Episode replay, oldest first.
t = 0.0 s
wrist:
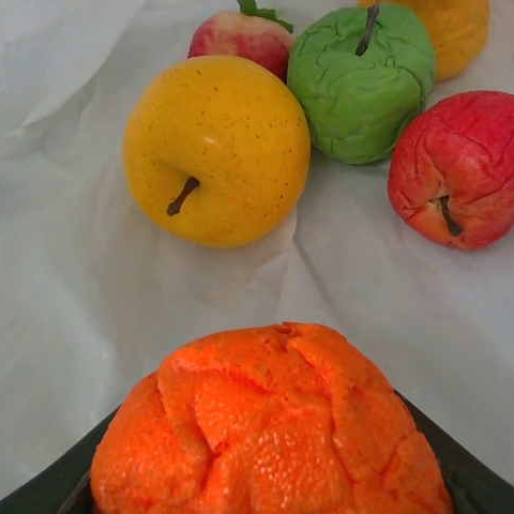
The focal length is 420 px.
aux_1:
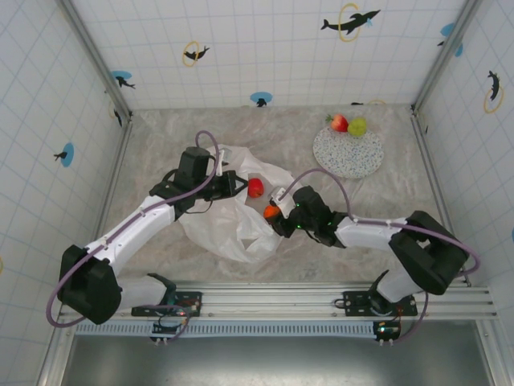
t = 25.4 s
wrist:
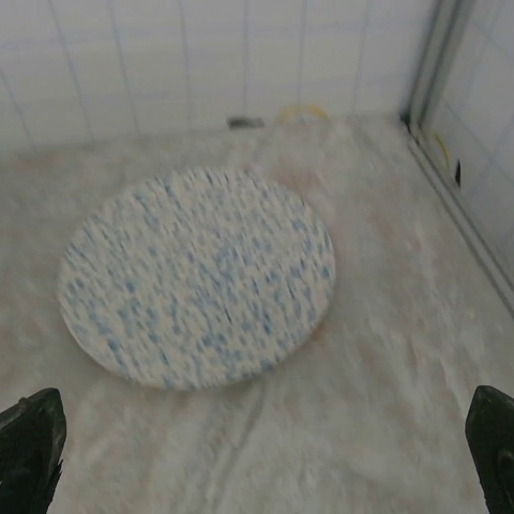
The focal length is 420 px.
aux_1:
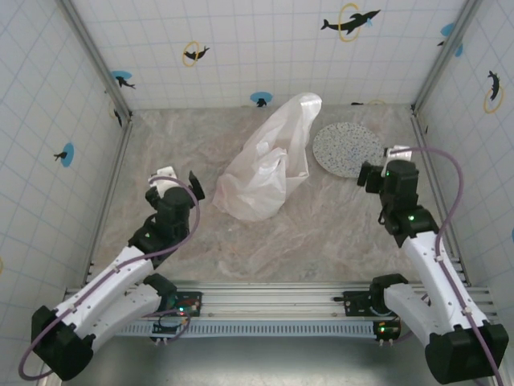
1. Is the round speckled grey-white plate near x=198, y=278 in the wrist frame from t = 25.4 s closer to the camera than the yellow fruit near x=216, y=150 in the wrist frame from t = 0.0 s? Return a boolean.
false
